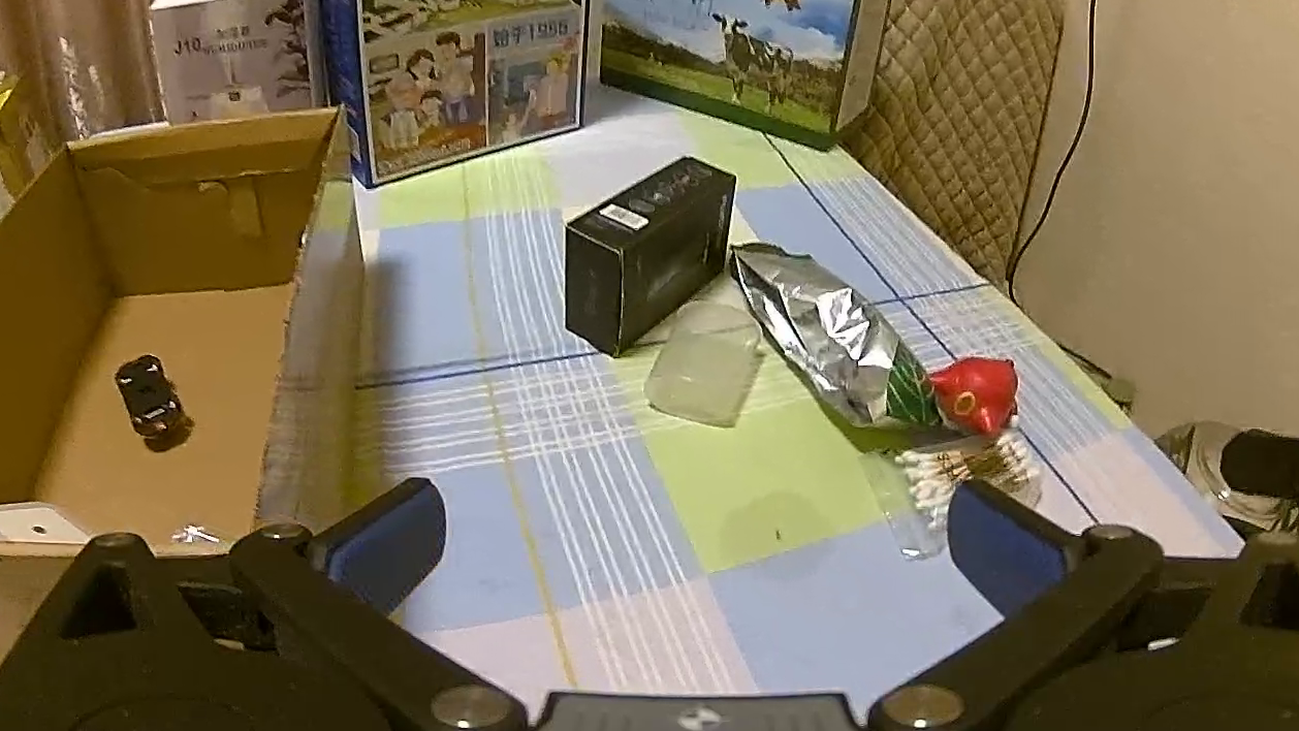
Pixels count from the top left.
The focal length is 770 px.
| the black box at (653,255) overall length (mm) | 146 |
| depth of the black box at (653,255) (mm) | 464 |
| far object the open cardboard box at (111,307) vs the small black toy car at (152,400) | open cardboard box |
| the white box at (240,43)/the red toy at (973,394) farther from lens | white box |
